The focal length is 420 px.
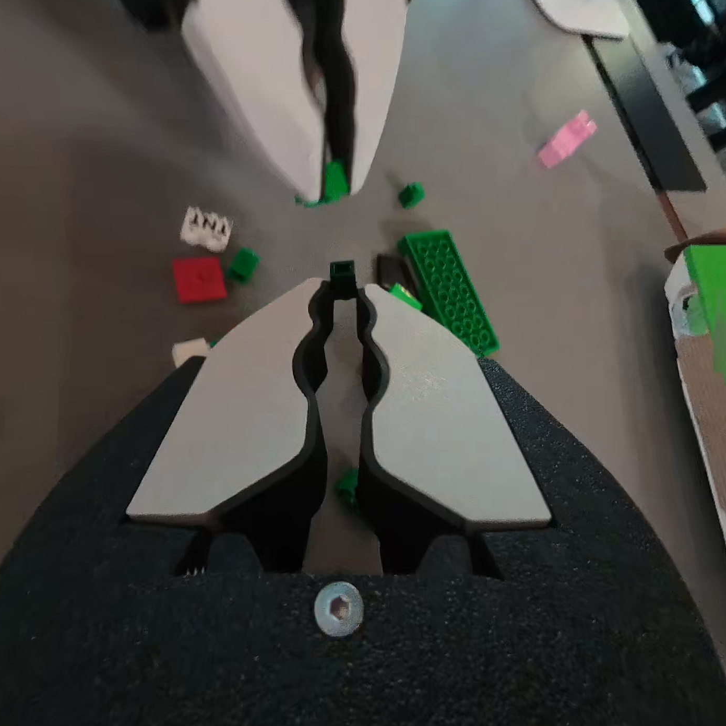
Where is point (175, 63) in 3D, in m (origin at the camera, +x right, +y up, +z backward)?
(-0.079, 0.127, -0.161)

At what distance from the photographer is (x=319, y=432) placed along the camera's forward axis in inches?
3.14

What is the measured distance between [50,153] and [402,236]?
5.67 inches

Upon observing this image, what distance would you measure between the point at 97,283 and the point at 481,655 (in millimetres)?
141

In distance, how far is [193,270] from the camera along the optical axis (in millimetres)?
144

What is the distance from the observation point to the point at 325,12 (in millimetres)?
110

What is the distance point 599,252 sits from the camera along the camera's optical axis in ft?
0.938

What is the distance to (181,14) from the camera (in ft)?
0.297

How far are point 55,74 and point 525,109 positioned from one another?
11.18 inches

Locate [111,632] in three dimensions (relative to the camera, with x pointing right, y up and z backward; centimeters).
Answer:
(-2.8, -3.0, -5.0)

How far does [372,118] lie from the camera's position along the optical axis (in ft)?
0.388

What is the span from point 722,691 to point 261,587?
53 millimetres

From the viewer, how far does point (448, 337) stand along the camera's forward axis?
0.102 m

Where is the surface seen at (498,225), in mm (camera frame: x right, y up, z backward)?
(78, 82, -240)

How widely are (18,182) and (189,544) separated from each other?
136 millimetres

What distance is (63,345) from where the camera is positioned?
0.405 feet

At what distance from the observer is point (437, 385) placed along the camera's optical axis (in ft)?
0.292
